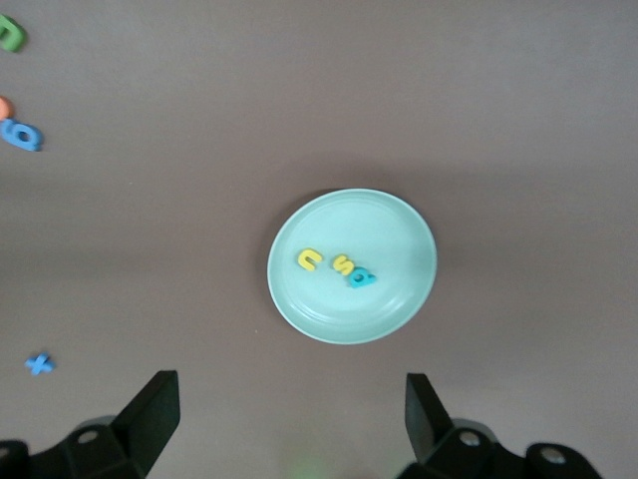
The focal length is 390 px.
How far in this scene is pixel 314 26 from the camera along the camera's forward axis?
0.381 meters

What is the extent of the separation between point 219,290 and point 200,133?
186 millimetres

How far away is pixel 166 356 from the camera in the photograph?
1.632ft

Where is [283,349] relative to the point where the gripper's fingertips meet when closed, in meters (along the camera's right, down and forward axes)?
(-0.039, 0.084, 0.345)

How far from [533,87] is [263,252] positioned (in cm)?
35.5

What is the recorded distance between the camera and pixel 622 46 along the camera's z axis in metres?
0.414

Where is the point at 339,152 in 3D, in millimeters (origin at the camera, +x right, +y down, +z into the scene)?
(20, -98, 426)

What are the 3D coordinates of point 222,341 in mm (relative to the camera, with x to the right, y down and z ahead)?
(-127, 130, 497)

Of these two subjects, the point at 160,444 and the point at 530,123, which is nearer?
the point at 160,444

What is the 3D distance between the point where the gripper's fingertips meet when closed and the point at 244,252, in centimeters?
30.8

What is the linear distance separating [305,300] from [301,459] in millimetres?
276

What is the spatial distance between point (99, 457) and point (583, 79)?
1.735 ft

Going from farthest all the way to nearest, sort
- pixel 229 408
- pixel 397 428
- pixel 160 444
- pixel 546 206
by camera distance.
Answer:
pixel 397 428 > pixel 229 408 > pixel 546 206 > pixel 160 444

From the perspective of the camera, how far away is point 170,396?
0.144 m

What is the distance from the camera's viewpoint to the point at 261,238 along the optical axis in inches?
17.82

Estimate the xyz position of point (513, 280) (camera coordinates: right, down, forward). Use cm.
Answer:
(25.2, 5.2, 50.4)

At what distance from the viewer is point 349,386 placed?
540 millimetres

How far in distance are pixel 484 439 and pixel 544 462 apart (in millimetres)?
14

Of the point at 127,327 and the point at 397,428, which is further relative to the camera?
the point at 397,428

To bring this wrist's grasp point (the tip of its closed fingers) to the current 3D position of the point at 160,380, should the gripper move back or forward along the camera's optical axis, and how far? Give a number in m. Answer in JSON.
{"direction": "back", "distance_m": 0.026}

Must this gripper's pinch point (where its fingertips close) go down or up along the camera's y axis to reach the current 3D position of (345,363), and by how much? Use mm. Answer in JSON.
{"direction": "down", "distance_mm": 107}

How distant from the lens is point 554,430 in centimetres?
60.7

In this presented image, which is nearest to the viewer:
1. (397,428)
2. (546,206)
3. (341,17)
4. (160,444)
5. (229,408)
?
(160,444)

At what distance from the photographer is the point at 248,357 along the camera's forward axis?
50.9cm

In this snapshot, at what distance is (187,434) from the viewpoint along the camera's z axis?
54.5 cm

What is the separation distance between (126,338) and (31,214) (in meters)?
0.181

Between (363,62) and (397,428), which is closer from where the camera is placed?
(363,62)
